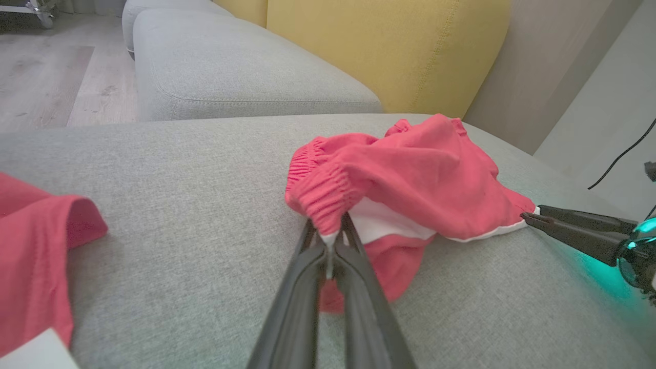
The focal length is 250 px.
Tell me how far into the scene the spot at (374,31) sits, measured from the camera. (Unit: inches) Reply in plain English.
Relative to the camera, the spot at (374,31) sits at a depth of 29.0 inches.
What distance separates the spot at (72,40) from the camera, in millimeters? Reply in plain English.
From where the picture was taken, the spot at (72,40) is about 1506 millimeters away.
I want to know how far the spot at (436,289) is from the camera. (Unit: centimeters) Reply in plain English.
The camera is separated from the spot at (436,289) by 17.3 centimeters.
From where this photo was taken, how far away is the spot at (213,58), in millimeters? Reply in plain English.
The estimated depth of the spot at (213,58) from the camera is 545 millimeters.
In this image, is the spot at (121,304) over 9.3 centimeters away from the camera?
Yes.
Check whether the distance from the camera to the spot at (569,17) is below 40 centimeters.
No.
